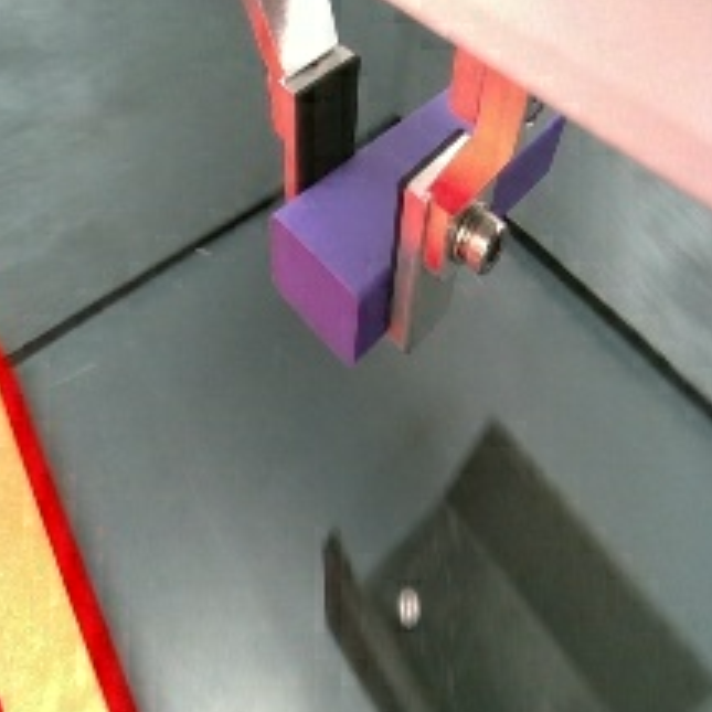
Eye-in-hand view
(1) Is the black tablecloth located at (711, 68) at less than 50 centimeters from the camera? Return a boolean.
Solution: There isn't a black tablecloth in this view.
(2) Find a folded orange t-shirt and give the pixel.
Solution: This image doesn't seem to have a folded orange t-shirt in it.
